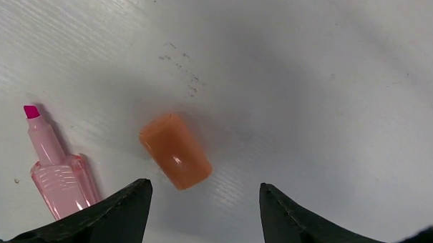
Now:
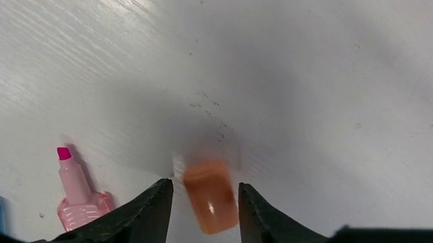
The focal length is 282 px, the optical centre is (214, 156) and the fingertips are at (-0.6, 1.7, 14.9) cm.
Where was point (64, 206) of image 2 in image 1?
[37, 169]
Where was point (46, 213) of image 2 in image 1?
[20, 178]
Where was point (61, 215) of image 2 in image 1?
[34, 178]
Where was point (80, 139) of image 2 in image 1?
[48, 98]
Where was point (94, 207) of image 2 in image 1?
[68, 168]
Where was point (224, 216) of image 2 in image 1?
[196, 168]
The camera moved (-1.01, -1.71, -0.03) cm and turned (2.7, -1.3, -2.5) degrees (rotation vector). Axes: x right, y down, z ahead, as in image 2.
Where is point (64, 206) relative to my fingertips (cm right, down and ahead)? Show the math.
In image 1: (37, 169)
Lens distortion: small
Without the rotation = (37, 169) rotated by (-2.7, 1.3, 2.5) degrees = (45, 175)
Parallax in y = 175 - 206 = -31 px
Pixels from centre = 175 - 156 = 19 px
Depth = (focal length · move down - pixels from centre · move ahead) / parallax = (282 · (-1.71) - 19 · (-0.03)) / (-31) = (-482.22 - (-0.57)) / (-31) = -481.65 / (-31) = 15.5 cm
Right of the camera ≈ -8.4 cm
Down from the camera ≈ 2.8 cm
From the fingertips = (right, down, depth) - fingertips = (-8.4, 2.8, 15.5) - (-0.6, 1.7, 14.9) = (-7.8, 1.1, 0.6) cm
Between the fingers? no
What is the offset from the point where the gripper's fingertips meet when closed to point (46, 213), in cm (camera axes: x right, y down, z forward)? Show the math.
In image 1: (20, 178)
Lens distortion: small
Without the rotation = (20, 178) rotated by (-2.7, 1.3, 2.5) degrees = (27, 183)
Parallax in y = 183 - 213 = -30 px
Pixels from centre = 183 - 156 = 27 px
Depth = (focal length · move down - pixels from centre · move ahead) / parallax = (282 · (-1.71) - 27 · (-0.03)) / (-30) = (-482.22 - (-0.81)) / (-30) = -481.41 / (-30) = 16.0 cm
Right of the camera ≈ -9.7 cm
Down from the camera ≈ 3.3 cm
From the fingertips = (right, down, depth) - fingertips = (-9.7, 3.3, 16.0) - (-0.6, 1.7, 14.9) = (-9.1, 1.6, 1.1) cm
Between the fingers? no
